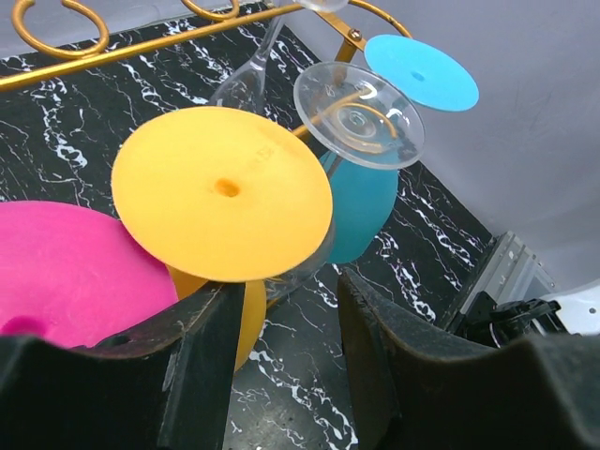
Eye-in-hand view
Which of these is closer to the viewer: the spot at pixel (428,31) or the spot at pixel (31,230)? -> the spot at pixel (31,230)
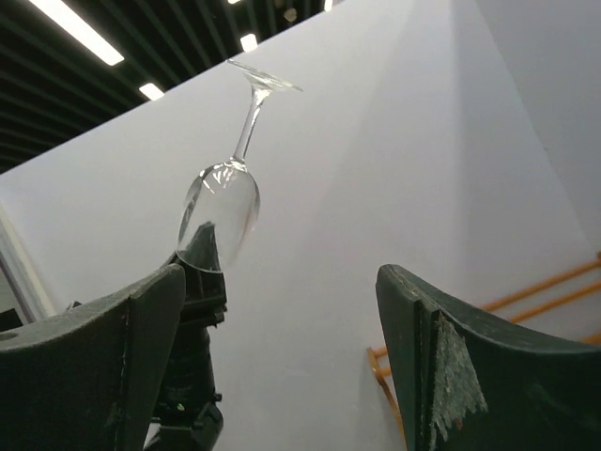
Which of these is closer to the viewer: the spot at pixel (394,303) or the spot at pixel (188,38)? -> the spot at pixel (394,303)
